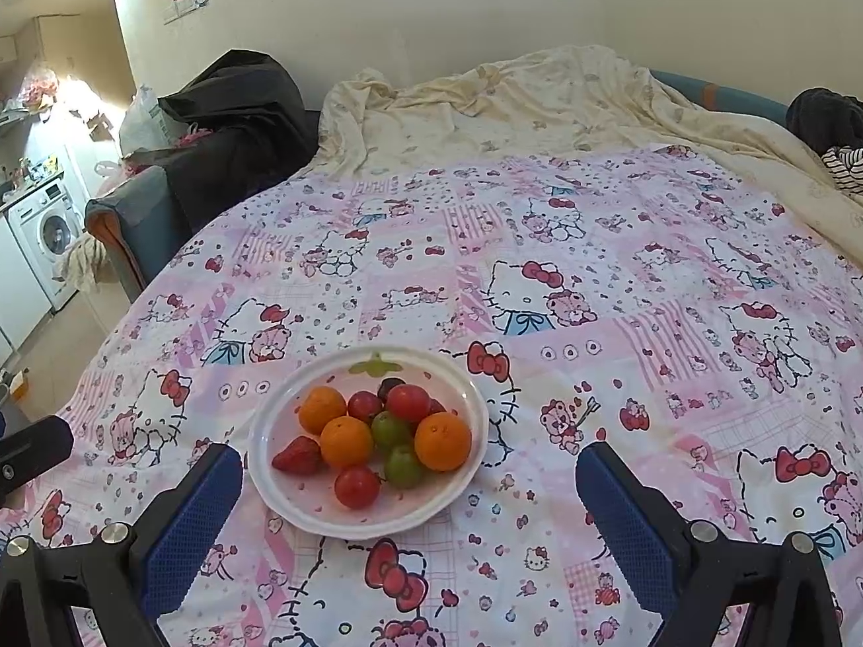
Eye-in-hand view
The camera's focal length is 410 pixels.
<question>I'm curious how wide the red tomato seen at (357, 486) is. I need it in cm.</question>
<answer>That'd be about 3.4 centimetres.</answer>
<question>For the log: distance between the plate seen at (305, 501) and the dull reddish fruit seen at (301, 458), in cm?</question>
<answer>I'd say 3.5 centimetres.</answer>
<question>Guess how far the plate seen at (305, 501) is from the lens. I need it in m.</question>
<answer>0.293 metres, roughly.</answer>
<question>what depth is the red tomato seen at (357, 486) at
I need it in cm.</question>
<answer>About 28.6 centimetres.</answer>
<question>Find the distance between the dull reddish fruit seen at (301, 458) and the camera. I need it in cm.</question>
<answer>31.0 centimetres, roughly.</answer>
